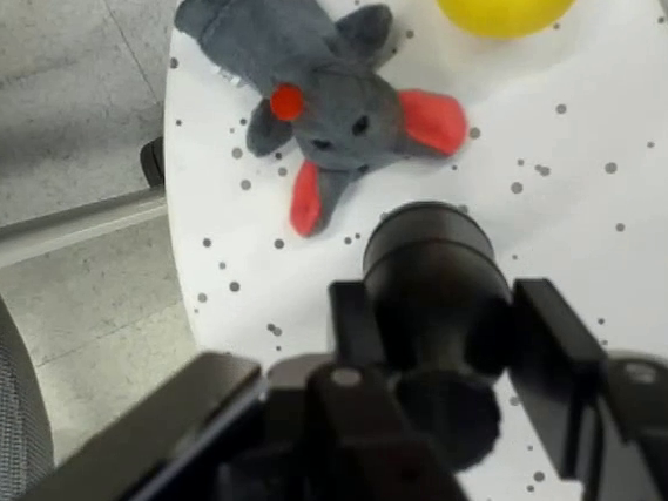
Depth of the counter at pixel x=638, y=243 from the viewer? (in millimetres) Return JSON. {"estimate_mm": 242}
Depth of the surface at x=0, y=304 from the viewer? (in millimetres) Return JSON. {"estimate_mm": 434}
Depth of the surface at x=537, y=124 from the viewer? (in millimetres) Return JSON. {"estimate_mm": 238}
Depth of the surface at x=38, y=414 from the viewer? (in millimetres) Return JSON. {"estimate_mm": 443}
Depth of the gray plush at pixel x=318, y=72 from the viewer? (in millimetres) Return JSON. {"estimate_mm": 202}
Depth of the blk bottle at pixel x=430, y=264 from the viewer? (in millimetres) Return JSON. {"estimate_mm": 173}
